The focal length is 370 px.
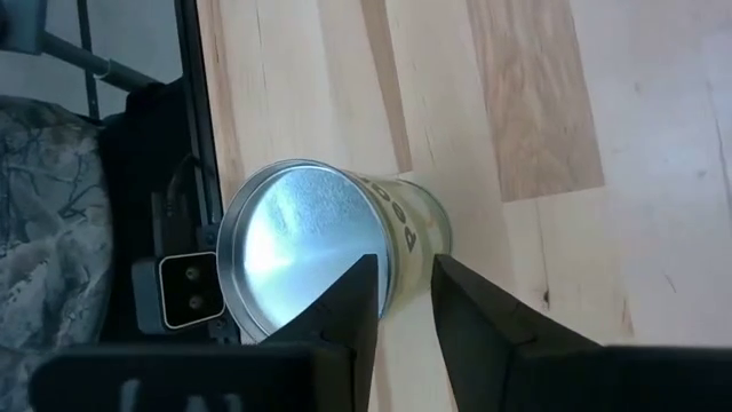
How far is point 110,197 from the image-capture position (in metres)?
0.322

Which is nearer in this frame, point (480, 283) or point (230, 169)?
point (480, 283)

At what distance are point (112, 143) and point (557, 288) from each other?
1.192 feet

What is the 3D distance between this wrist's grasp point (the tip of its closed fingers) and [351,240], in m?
0.020

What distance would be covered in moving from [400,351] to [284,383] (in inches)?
7.51

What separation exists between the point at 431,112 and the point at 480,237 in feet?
0.236

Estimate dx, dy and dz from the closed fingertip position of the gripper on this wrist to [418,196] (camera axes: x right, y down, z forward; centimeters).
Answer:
(1.2, -2.4, 6.8)

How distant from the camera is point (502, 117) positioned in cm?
18.7

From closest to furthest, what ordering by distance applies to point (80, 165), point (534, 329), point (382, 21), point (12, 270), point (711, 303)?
point (534, 329) < point (711, 303) < point (382, 21) < point (12, 270) < point (80, 165)

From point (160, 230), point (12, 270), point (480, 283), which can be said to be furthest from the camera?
point (12, 270)

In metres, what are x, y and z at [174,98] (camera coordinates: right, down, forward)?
(-0.156, -0.087, 0.292)

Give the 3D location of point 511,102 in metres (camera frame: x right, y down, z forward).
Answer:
(0.070, -0.053, 0.185)

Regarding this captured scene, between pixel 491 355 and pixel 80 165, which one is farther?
pixel 80 165

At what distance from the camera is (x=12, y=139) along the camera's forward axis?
0.331m

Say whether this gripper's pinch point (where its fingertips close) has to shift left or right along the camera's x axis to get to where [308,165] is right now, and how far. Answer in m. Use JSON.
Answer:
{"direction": "left", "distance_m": 0.031}

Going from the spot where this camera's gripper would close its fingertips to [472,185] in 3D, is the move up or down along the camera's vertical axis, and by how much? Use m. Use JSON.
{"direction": "up", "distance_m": 0.030}

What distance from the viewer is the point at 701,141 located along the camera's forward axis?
6.07 inches

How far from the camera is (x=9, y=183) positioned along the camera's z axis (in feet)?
1.042

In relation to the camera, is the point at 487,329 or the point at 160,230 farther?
the point at 160,230

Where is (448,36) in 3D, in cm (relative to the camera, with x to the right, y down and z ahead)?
(4.2, -9.2, 19.8)

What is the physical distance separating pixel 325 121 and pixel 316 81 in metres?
0.027

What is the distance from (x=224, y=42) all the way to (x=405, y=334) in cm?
23.4

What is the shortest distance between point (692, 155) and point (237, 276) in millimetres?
191

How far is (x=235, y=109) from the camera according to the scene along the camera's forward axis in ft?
0.858

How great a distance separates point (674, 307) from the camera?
159 millimetres

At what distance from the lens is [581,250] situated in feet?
0.569

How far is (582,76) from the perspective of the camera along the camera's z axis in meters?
0.172
